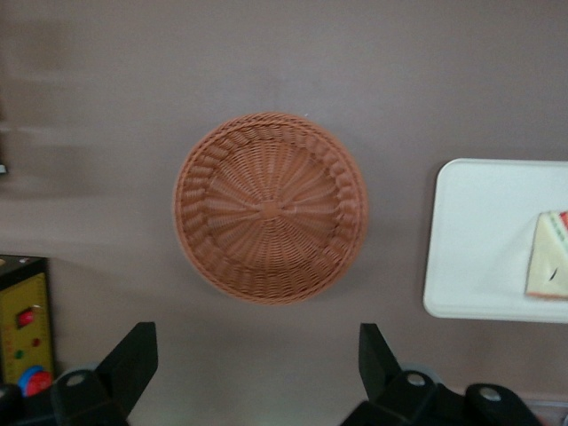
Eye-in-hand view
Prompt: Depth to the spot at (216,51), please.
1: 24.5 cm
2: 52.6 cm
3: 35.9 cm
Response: 2

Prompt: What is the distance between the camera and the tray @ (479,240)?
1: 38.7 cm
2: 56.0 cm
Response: 2

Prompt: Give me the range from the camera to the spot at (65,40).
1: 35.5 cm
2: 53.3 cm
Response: 2

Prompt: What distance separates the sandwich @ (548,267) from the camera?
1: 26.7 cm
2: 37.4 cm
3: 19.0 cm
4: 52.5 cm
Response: 4

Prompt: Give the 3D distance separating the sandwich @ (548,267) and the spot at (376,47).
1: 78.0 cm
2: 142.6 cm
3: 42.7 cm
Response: 3

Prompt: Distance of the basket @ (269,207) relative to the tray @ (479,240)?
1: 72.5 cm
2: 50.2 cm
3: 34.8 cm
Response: 3

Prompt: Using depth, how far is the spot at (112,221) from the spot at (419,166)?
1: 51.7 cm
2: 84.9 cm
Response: 1

